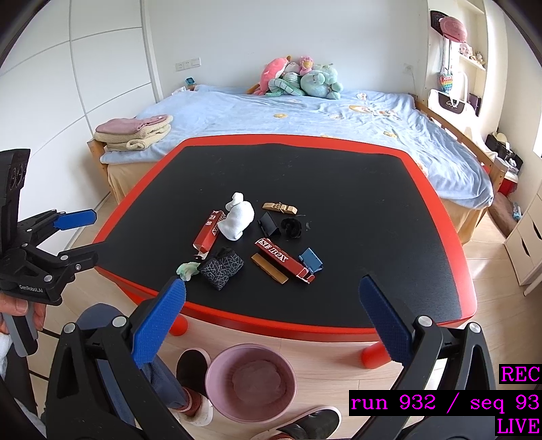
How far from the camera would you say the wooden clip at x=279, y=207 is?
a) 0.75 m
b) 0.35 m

b

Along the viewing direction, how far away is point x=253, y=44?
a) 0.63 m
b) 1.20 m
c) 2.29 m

b

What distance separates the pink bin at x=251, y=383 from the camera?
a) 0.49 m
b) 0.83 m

a

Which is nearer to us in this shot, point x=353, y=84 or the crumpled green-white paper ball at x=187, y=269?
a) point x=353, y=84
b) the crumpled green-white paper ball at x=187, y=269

b

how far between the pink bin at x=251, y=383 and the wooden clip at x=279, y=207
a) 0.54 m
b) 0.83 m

a

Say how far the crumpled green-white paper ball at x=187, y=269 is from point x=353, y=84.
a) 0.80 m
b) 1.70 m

b

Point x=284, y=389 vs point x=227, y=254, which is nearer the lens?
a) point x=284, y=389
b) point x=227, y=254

b

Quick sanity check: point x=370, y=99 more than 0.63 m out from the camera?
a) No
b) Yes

b

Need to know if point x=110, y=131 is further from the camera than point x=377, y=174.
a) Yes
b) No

a

